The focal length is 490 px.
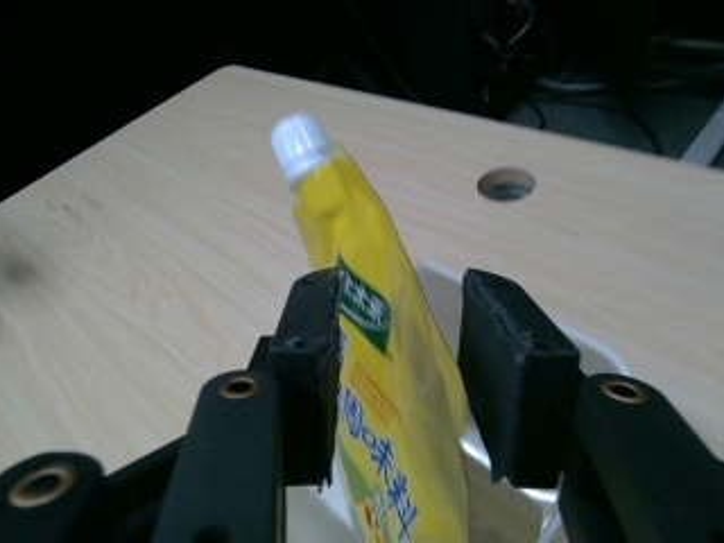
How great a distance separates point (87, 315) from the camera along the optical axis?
0.436 meters

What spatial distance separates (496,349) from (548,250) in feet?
1.024

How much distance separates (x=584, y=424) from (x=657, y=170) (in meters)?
0.406

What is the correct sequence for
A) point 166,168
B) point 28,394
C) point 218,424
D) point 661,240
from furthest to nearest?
point 166,168
point 28,394
point 661,240
point 218,424

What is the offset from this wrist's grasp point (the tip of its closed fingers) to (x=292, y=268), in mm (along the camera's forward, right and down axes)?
(303, -65, -11)

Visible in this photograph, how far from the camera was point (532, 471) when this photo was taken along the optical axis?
7.8cm

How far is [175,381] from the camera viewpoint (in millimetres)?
363

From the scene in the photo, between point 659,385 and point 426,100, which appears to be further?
point 426,100

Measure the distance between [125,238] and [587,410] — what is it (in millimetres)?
520

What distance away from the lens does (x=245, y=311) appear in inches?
15.53

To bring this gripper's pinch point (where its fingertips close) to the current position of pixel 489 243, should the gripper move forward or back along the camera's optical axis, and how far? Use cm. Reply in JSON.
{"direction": "forward", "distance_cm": 27.4}

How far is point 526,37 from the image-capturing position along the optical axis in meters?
1.572

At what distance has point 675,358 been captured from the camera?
29.2 centimetres

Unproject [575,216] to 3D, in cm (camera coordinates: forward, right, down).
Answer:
(38.7, 16.7, -4.3)

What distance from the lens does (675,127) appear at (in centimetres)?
145.9

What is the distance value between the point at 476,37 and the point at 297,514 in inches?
57.90

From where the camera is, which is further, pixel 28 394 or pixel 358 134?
pixel 358 134

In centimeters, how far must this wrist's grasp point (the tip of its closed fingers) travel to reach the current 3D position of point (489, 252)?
28.4

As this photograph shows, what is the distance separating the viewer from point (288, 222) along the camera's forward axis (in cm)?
45.9

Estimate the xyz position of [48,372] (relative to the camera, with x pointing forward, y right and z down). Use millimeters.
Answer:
(399, -260, 84)

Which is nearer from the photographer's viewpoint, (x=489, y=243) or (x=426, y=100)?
(x=489, y=243)

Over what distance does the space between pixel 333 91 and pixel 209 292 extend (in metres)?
0.334

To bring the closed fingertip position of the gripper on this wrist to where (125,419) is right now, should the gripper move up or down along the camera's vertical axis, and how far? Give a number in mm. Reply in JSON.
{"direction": "down", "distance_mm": 98}

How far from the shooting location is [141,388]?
14.37 inches

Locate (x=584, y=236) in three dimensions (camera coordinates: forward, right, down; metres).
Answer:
(0.371, 0.167, -0.026)

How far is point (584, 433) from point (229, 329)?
347 millimetres

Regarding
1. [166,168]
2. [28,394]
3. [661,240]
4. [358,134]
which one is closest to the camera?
[661,240]
